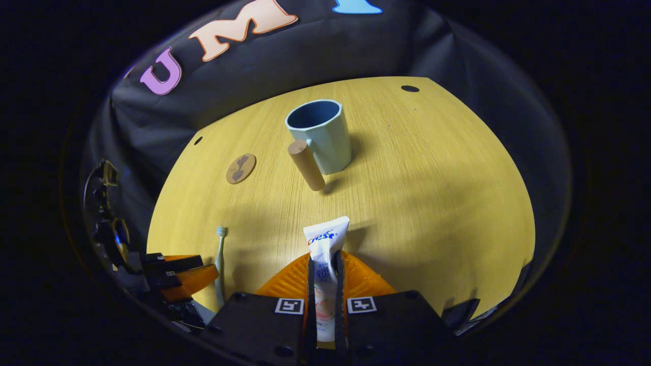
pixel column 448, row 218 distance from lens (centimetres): 16.2
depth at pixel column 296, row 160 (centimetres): 16.7
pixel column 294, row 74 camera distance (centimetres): 43.4
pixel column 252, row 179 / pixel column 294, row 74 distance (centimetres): 45.6
